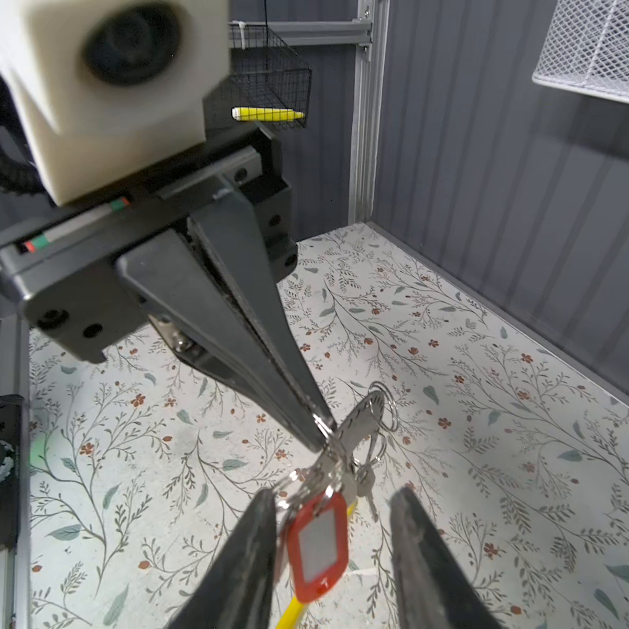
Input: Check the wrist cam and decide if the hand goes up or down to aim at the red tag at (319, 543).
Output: Down
